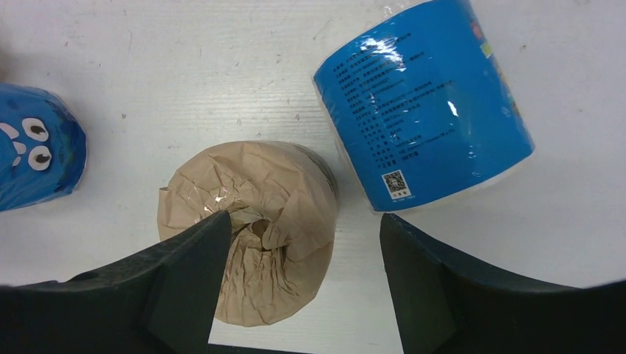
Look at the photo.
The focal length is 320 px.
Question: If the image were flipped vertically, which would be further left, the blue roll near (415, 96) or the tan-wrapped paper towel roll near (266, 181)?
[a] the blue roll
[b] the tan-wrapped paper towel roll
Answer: [b]

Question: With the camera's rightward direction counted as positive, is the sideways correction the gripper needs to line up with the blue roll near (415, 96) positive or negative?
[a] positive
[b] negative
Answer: [a]

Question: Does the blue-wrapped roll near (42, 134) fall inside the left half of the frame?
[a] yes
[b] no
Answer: [a]

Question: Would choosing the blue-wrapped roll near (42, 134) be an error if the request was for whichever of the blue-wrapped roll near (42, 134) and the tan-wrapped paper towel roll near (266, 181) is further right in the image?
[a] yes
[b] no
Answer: [a]

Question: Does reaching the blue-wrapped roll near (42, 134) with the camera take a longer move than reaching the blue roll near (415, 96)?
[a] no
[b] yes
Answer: [b]

